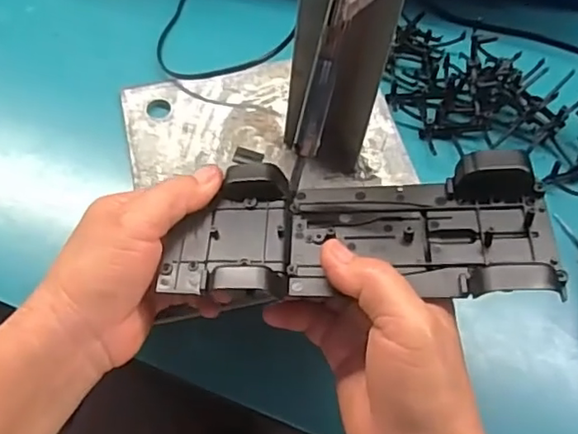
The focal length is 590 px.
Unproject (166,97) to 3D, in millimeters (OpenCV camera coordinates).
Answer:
(-94, -92, 451)

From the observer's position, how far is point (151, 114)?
0.443 metres

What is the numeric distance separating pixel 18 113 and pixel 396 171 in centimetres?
29.2

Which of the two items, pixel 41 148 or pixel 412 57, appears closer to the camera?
pixel 41 148

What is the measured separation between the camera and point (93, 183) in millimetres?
411

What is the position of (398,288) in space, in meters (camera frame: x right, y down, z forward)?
(0.049, 0.032, 0.274)

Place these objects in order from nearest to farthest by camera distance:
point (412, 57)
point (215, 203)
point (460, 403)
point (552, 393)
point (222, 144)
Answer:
point (460, 403)
point (215, 203)
point (552, 393)
point (222, 144)
point (412, 57)

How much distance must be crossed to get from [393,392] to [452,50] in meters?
0.310

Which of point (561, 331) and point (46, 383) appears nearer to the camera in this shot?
point (46, 383)

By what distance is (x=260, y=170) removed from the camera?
0.330m

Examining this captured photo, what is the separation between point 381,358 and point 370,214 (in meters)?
0.083

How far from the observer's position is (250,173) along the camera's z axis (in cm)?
32.9

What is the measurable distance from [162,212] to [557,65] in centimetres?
31.8

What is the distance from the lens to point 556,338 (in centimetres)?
37.5

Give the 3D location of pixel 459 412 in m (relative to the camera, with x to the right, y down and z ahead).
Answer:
(0.075, 0.086, 0.269)

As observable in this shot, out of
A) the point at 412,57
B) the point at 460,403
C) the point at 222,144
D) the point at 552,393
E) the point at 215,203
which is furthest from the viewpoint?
the point at 412,57

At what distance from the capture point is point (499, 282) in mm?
277

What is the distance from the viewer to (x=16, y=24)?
49.4 cm

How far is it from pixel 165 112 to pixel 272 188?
0.160 metres

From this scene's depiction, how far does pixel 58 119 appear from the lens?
1.468ft

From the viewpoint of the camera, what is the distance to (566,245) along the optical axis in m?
0.409

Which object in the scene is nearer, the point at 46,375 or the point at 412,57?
the point at 46,375

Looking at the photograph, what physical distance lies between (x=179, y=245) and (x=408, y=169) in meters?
0.188
